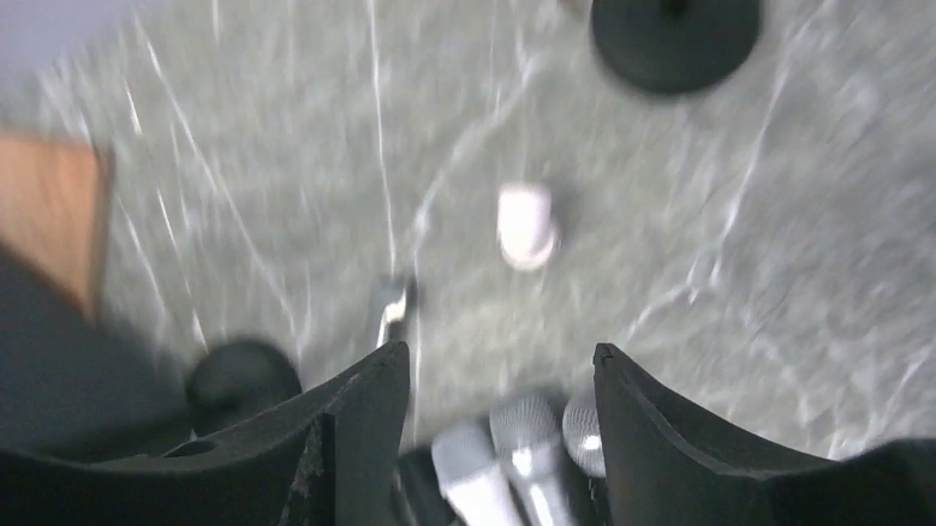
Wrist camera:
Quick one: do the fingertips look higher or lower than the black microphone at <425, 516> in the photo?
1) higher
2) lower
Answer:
1) higher
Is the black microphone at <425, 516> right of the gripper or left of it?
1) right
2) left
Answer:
2) left
